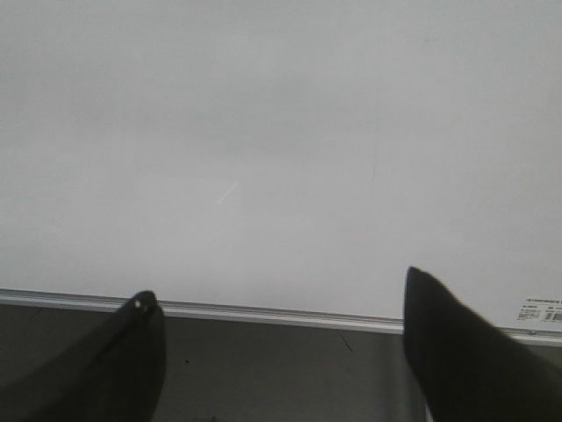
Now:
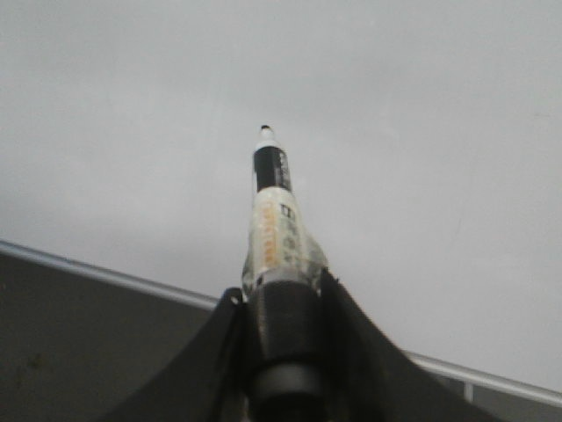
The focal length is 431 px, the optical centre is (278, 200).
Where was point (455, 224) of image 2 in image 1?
[370, 168]
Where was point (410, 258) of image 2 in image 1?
[333, 213]
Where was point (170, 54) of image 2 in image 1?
[30, 20]
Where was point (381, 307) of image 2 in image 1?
[315, 273]
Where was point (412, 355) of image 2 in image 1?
[355, 319]
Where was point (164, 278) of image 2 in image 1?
[76, 288]
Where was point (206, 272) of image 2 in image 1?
[123, 273]
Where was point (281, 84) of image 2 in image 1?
[161, 38]
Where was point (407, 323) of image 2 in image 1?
[345, 286]
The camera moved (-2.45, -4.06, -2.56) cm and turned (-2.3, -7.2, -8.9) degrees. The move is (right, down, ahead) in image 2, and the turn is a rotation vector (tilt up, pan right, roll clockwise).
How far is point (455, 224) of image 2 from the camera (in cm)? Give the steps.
In image 1: (370, 168)
Lens distortion: small
With the camera's turn undone = (370, 168) rotated by (2.3, 7.2, 8.9) degrees = (434, 169)
Shift in y = 169 - 224 = -55 px
Pixels from centre = 169 - 200 = -31 px
Depth = (focal length * move down - pixels from centre * move ahead) / shift = (431 * (-4.06) - (-31) * (-2.56)) / (-55) = (-1749.86 - 79.36) / (-55) = -1829.22 / (-55) = 33.3 cm
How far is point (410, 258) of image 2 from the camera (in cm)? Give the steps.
In image 1: (333, 213)
Lens distortion: small
With the camera's turn undone = (333, 213) rotated by (2.3, 7.2, 8.9) degrees = (388, 209)
Shift in y = 209 - 258 = -49 px
Pixels from centre = 209 - 200 = 9 px
Depth = (focal length * move down - pixels from centre * move ahead) / shift = (431 * (-4.06) - 9 * (-2.56)) / (-49) = (-1749.86 - (-23.04)) / (-49) = -1726.82 / (-49) = 35.2 cm
